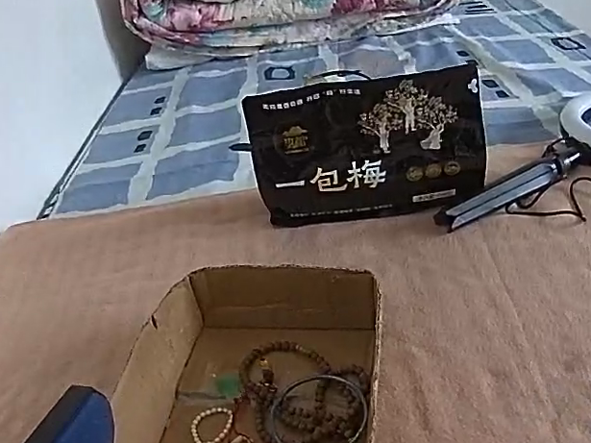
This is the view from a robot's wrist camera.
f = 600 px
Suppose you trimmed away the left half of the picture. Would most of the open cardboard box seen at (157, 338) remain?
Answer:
no
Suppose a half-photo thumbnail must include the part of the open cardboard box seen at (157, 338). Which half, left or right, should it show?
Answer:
left
